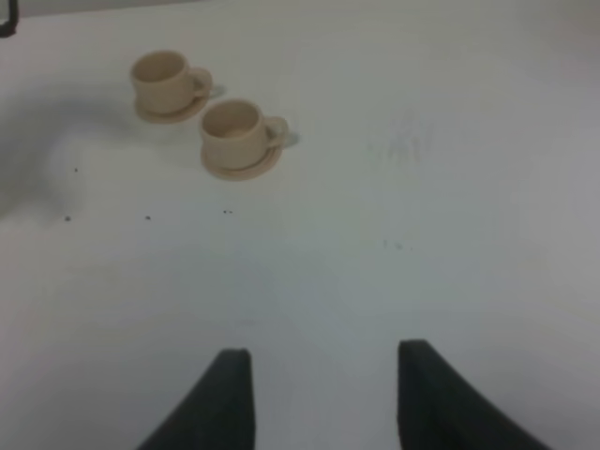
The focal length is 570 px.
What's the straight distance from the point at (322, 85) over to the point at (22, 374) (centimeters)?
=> Straight-line distance, the point at (322, 85) to the point at (22, 374): 37.8 centimeters.
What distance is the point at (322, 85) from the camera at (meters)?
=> In camera coordinates, the point at (322, 85) has a depth of 0.588 meters.
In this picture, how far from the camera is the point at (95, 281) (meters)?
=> From where the picture was taken, the point at (95, 281) is about 0.445 meters away.
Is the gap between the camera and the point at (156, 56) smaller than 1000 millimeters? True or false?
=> true
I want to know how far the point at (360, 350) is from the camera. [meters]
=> The point at (360, 350) lies at roughly 0.387 meters from the camera.
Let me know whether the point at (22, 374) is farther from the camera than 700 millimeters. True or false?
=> false
